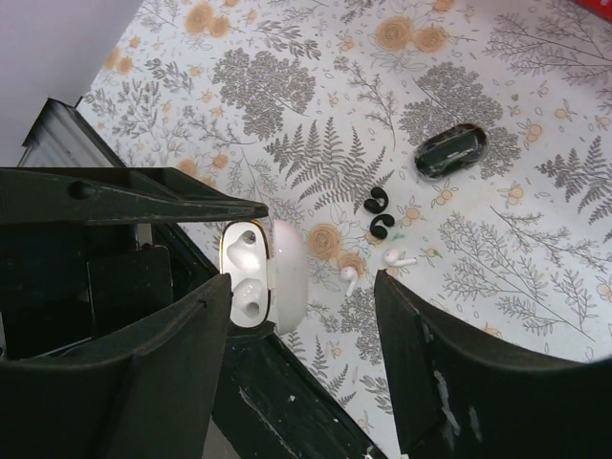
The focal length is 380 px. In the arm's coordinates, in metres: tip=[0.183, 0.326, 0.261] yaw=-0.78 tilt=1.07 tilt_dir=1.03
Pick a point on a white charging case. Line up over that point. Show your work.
White charging case: pixel (266, 267)
Where the gripper would land: (404, 286)
Offset right in the picture ~ -0.025 m
Offset up in the picture ~ 0.007 m
Picture right, in the arm's axes = (cos(yaw), sin(yaw)) = (cos(-0.78), sin(-0.78)) = (0.711, -0.703)
Picture up, in the arm's axes = (-sin(yaw), cos(yaw)) = (0.703, 0.711)
Move = offset right * picture right + offset up * picture up = -0.025 * (0.711, -0.703) + 0.007 * (0.703, 0.711) = (-0.013, 0.023) m
Target = tip + move = (0.183, 0.326) + (-0.013, 0.023) = (0.170, 0.349) m
Distance to move = sqrt((-0.013)**2 + 0.023**2) = 0.026 m
Lined up already (within 0.02 m)? 0.026 >= 0.02, so no
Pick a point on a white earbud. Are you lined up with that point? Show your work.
White earbud: pixel (349, 273)
Where the gripper would land: (404, 286)
Offset right in the picture ~ -0.054 m
Offset up in the picture ~ 0.013 m
Picture right, in the arm's axes = (cos(yaw), sin(yaw)) = (cos(-0.78), sin(-0.78)) = (0.711, -0.703)
Picture up, in the arm's axes = (-sin(yaw), cos(yaw)) = (0.703, 0.711)
Move = offset right * picture right + offset up * picture up = -0.054 * (0.711, -0.703) + 0.013 * (0.703, 0.711) = (-0.029, 0.047) m
Target = tip + move = (0.183, 0.326) + (-0.029, 0.047) = (0.154, 0.373) m
Distance to move = sqrt((-0.029)**2 + 0.047**2) = 0.055 m
Lined up (within 0.02 m)? 0.055 >= 0.02, so no
